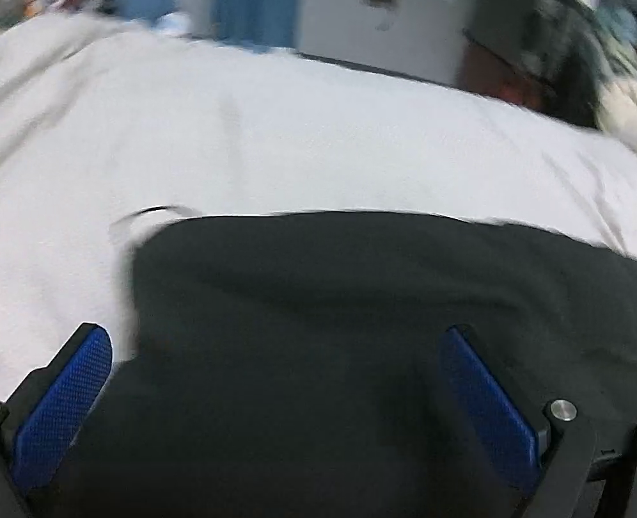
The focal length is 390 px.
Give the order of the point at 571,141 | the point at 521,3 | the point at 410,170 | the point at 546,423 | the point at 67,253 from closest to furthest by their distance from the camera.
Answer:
the point at 546,423, the point at 67,253, the point at 410,170, the point at 571,141, the point at 521,3

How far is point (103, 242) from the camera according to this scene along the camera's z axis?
1.018ft

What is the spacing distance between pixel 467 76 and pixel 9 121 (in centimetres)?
224.2

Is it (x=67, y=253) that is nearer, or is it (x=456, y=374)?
(x=456, y=374)

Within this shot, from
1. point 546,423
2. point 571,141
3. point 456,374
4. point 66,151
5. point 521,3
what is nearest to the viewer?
point 546,423

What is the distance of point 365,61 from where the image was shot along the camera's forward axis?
6.837ft

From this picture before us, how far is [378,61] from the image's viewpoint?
6.838 ft

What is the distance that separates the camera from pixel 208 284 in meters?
0.219

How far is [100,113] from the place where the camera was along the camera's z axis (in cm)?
44.4

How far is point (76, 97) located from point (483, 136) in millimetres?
642

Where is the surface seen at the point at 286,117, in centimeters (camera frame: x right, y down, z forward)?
(-4.2, -19.3, 51.6)

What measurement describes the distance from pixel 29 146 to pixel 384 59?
6.985 ft

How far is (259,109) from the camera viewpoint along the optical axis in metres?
0.520

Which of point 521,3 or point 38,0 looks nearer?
point 38,0

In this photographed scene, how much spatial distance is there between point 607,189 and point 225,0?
6.046ft

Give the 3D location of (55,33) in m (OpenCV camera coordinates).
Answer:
(-0.454, -0.384, 0.493)

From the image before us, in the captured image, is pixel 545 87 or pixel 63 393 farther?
pixel 545 87

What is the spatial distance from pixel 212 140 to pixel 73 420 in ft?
1.343

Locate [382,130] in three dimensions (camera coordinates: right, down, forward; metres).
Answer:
(0.093, -0.180, 0.538)

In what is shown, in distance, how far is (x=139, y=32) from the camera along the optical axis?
25.91 inches

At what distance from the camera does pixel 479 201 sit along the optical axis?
0.465 meters

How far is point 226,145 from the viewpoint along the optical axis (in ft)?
1.464

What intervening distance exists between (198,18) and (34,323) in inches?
66.72
